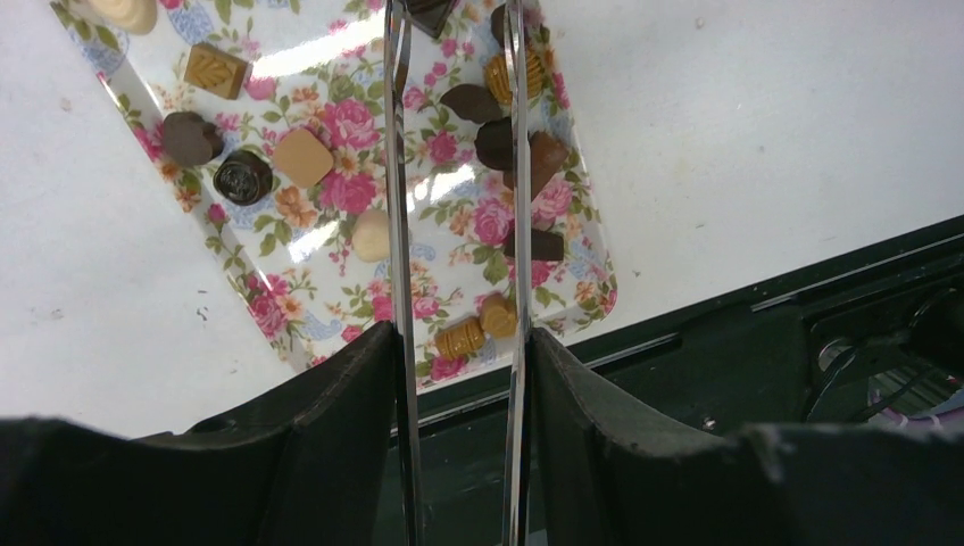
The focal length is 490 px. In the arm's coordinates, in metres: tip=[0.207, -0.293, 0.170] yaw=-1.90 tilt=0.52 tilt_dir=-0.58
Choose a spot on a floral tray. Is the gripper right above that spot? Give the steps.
Floral tray: at (313, 290)
Spot straight below the gripper: (437, 210)
Error right in the image ≈ -0.078 m
Error up in the image ≈ -0.049 m
Image right, in the arm's axes = (cos(yaw), sin(yaw)) = (cos(-1.90), sin(-1.90)) = (-0.323, -0.946)
Image up, in the arm's axes = (-sin(yaw), cos(yaw)) = (0.946, -0.323)
Move = error right × image right + error up × image up = -0.078 × (-0.323, -0.946) + (-0.049) × (0.946, -0.323) = (-0.021, 0.090) m
Target = tip + move = (0.207, -0.293) + (-0.021, 0.090) = (0.186, -0.203) m
Distance to move = √((-0.021)² + 0.090²) = 0.092 m
Lined up (within 0.02 m)? 0.092 ≥ 0.02, so no
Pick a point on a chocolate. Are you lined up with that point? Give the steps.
Chocolate: at (242, 176)
Spot straight below the gripper: (437, 210)
Error right in the image ≈ -0.104 m
Error up in the image ≈ 0.025 m
Image right, in the arm's axes = (cos(yaw), sin(yaw)) = (cos(-1.90), sin(-1.90)) = (-0.323, -0.946)
Image up, in the arm's axes = (-sin(yaw), cos(yaw)) = (0.946, -0.323)
Move = error right × image right + error up × image up = -0.104 × (-0.323, -0.946) + 0.025 × (0.946, -0.323) = (0.057, 0.090) m
Target = tip + move = (0.207, -0.293) + (0.057, 0.090) = (0.264, -0.203) m
Distance to move = √(0.057² + 0.090²) = 0.107 m
Lined up (within 0.02 m)? 0.107 ≥ 0.02, so no
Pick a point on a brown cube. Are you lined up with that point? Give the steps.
Brown cube: at (215, 73)
Spot straight below the gripper: (437, 210)
Error right in the image ≈ -0.106 m
Error up in the image ≈ 0.076 m
Image right, in the arm's axes = (cos(yaw), sin(yaw)) = (cos(-1.90), sin(-1.90)) = (-0.323, -0.946)
Image up, in the arm's axes = (-sin(yaw), cos(yaw)) = (0.946, -0.323)
Move = error right × image right + error up × image up = -0.106 × (-0.323, -0.946) + 0.076 × (0.946, -0.323) = (0.106, 0.076) m
Target = tip + move = (0.207, -0.293) + (0.106, 0.076) = (0.313, -0.217) m
Distance to move = √(0.106² + 0.076²) = 0.130 m
Lined up (within 0.02 m)? 0.130 ≥ 0.02, so no
